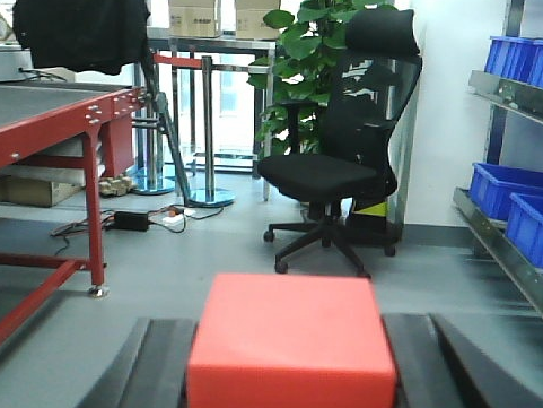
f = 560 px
### Can you measure the spot at pixel x=373, y=3 to the magnetic block seen at x=290, y=382? (in metres) Return JSON.
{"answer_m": 3.11}

### Camera distance of the magnetic block seen at x=290, y=382? (in metres) Return JSON.
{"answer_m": 0.08}

### Which is nearer to the camera, would you say: the spot at pixel x=523, y=248 or the spot at pixel x=36, y=38? Return JSON.
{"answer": "spot at pixel x=523, y=248"}

### I need the actual distance from the spot at pixel x=499, y=315 to the spot at pixel x=436, y=83, not the on-screen one. (in metres) Return JSON.
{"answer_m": 1.09}

